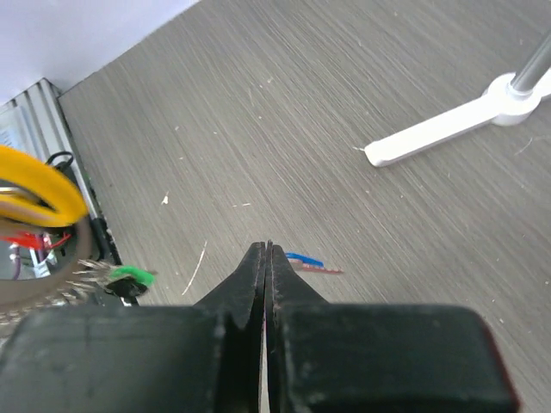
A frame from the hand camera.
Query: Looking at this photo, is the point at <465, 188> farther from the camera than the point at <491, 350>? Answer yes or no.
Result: Yes
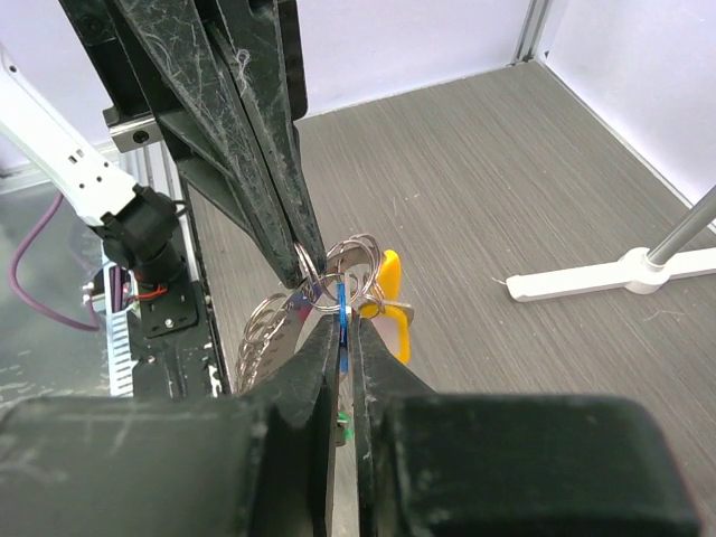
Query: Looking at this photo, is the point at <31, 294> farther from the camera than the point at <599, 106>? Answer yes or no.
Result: No
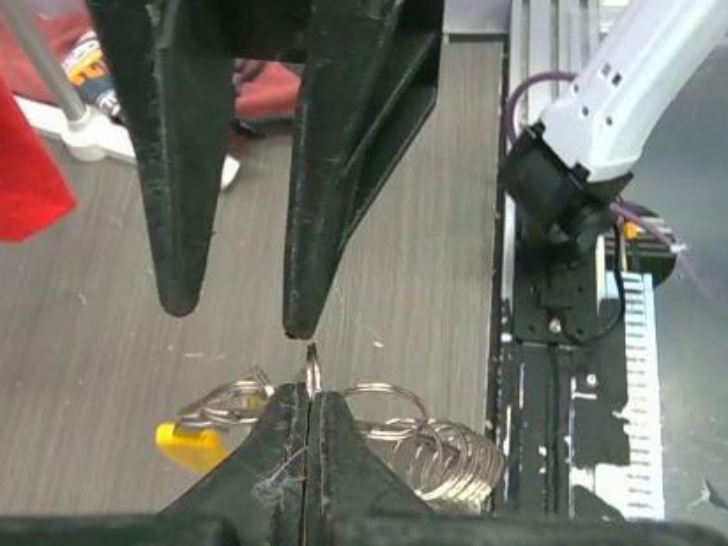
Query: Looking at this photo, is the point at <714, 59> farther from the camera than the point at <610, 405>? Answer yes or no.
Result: Yes
